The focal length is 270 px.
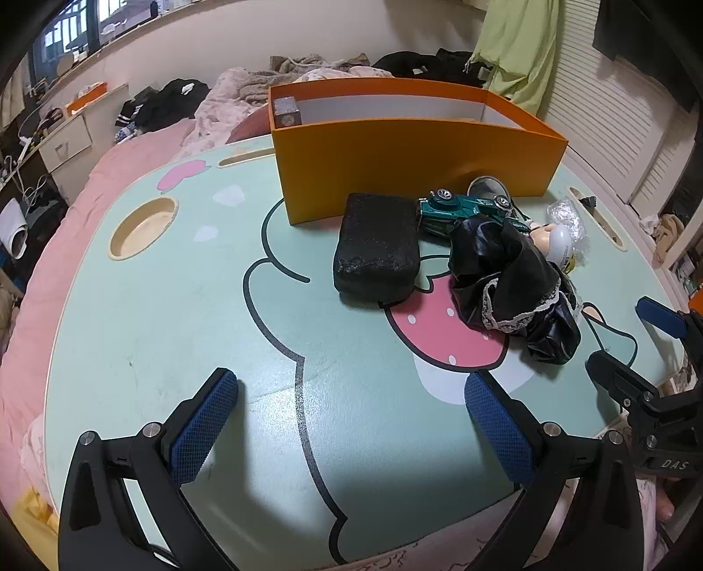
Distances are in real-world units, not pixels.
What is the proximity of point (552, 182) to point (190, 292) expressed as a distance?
1.189 ft

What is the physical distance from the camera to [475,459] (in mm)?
92

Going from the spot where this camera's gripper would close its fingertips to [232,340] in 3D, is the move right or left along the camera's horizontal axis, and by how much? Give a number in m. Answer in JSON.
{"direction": "left", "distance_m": 0.059}

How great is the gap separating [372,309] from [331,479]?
3.27 inches

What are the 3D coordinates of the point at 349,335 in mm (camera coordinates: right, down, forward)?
(0, 19, 128)

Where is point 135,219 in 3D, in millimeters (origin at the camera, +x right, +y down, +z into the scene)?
(-205, -72, 193)

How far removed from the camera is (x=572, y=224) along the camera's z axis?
0.467ft

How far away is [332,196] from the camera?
15.9 cm

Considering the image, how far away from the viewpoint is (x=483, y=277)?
11.2cm

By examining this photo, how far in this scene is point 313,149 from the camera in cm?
12.8

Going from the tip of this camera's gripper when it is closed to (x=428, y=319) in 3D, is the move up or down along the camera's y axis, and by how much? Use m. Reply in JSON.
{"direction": "up", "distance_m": 0.022}

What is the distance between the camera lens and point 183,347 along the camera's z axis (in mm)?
123

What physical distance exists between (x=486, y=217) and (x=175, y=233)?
0.206m

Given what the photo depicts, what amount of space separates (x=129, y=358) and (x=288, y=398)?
0.334 ft

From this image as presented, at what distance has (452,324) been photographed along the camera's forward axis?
130 millimetres

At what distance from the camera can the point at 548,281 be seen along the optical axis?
0.317 feet

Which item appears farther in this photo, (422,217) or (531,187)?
(531,187)

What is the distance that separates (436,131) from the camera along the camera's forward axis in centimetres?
13.0

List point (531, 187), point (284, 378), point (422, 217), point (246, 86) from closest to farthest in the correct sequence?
point (284, 378) < point (422, 217) < point (531, 187) < point (246, 86)

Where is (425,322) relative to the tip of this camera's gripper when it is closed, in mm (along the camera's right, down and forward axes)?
(38, -21, 1)

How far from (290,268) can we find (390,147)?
0.090 m

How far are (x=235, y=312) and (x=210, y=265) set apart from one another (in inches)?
1.68

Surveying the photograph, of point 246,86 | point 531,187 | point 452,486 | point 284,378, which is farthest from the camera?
point 246,86

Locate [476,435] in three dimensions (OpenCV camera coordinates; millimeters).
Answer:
(56, 62, 99)

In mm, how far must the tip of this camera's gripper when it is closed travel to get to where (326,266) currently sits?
56

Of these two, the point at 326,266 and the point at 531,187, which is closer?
the point at 326,266

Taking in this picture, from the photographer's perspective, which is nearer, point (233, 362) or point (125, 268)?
point (233, 362)
